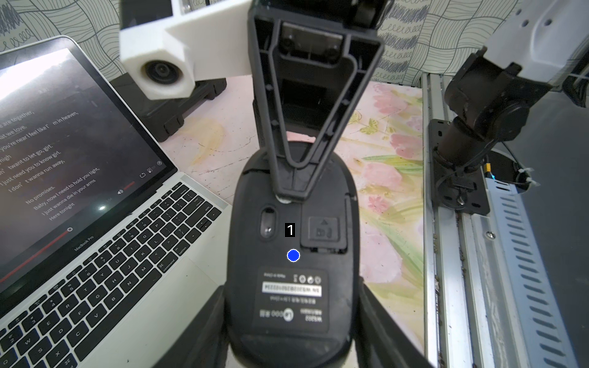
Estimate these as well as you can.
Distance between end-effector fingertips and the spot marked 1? About 30 mm
